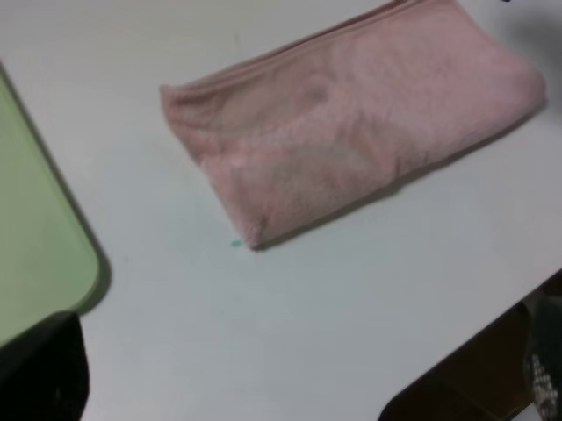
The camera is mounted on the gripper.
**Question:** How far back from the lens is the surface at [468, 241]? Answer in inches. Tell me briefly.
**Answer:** The depth of the surface at [468, 241] is 17.2 in.

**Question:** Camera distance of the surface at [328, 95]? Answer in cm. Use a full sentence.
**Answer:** Relative to the camera, the surface at [328, 95] sits at a depth of 48.9 cm.

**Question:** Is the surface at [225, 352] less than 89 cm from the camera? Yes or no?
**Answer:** Yes

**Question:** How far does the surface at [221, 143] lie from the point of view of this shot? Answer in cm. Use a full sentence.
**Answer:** From where the picture was taken, the surface at [221, 143] is about 46.8 cm away.

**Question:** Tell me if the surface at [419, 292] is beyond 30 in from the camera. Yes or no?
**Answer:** No

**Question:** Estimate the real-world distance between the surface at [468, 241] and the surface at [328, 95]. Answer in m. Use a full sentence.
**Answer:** The direct distance between the surface at [468, 241] and the surface at [328, 95] works out to 0.178 m.

